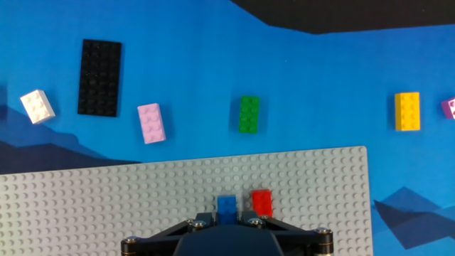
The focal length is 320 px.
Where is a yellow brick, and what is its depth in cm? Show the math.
Position in the image: (407, 99)
Edges: (407, 92), (407, 130)
Apparent span = 130 − 92 = 38 px
Actual span ≈ 3.2 cm
Distance from the camera = focal length × actual span / apparent span = 320 × 3.2 / 38 = 26.9 cm
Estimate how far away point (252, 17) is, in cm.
27.8
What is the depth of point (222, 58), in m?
0.28
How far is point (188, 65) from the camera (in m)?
0.28
